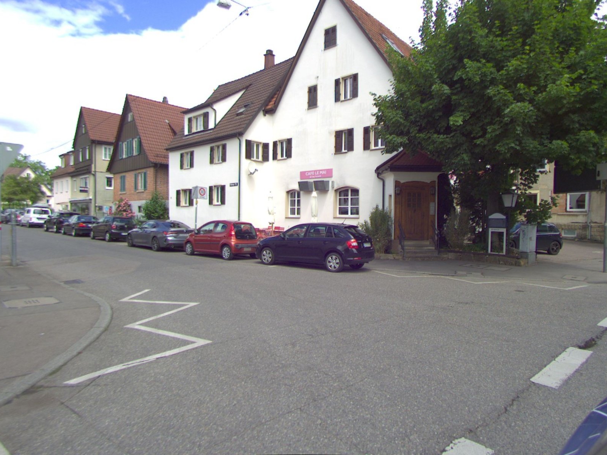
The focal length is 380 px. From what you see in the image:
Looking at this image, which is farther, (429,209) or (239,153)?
(239,153)

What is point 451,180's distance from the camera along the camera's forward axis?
16.4 metres

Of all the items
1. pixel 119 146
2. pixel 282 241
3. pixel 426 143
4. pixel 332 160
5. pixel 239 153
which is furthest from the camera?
pixel 119 146

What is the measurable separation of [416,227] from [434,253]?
1.47 meters

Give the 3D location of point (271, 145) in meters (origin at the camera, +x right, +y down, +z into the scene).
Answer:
(-1.88, -4.62, 21.83)

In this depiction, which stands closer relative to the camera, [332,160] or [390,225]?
[390,225]

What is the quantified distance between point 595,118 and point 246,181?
1553 cm

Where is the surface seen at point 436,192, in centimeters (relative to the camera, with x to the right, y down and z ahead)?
(554, -140, 1569)

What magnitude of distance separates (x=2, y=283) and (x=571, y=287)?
1332 centimetres

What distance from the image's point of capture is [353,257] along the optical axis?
11042 millimetres

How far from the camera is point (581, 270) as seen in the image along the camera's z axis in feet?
38.5

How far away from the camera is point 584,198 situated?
3321 cm

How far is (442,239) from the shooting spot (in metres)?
16.9

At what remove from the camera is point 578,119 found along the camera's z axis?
9.87 metres

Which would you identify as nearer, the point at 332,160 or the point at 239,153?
the point at 332,160

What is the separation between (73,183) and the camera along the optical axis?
4202cm

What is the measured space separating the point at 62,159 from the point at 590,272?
5325 cm

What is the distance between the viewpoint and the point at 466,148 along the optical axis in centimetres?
1083

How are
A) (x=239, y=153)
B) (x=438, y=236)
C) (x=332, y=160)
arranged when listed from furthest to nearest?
(x=239, y=153) > (x=332, y=160) > (x=438, y=236)

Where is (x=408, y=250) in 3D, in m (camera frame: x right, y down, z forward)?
(4.14, 0.88, 14.92)

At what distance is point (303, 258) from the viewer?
12.0 m

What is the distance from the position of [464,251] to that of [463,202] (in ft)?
7.45

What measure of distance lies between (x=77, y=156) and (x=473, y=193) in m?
40.5
